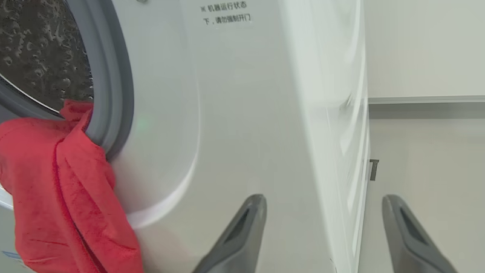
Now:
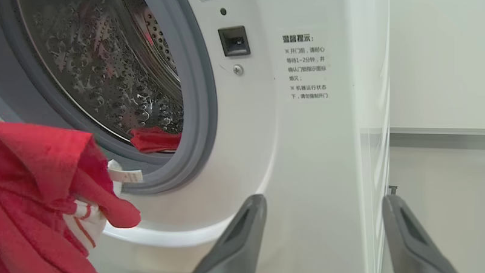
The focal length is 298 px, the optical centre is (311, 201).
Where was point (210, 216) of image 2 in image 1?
[148, 195]
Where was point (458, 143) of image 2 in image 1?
[443, 113]
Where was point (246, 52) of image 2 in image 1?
out of view
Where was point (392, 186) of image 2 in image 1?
[373, 160]
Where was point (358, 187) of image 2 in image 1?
[308, 145]
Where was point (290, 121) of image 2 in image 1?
[210, 59]
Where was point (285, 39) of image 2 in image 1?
out of view
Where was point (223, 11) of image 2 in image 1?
out of view
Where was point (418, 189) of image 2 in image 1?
[400, 162]
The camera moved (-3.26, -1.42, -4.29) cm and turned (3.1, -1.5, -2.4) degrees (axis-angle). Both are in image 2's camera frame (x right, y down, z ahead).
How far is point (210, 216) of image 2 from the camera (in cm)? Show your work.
Same point in image 1: (148, 195)
Lens distortion: small
Corrected for the turn = (148, 195) rotated by (-3.1, 1.5, 2.4) degrees = (158, 205)
Shift in x = 158 − 210 = -52 px
Pixels from centre = 158 − 311 = -153 px
Depth = (focal length × move right − pixels from centre × move ahead) ÷ shift = (298 × (-3.26) − (-153) × (-4.29)) ÷ (-52) = (-971.48 − 656.37) ÷ (-52) = -1627.85 ÷ (-52) = 31.3 cm
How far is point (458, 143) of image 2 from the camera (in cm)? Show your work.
Same point in image 1: (443, 113)
Lens distortion: small
Corrected for the turn = (443, 113) rotated by (-3.1, 1.5, 2.4) degrees = (454, 135)
Shift in y = 135 − 143 = -8 px, too small to triangulate
Estimated depth ≈ 81.2 cm
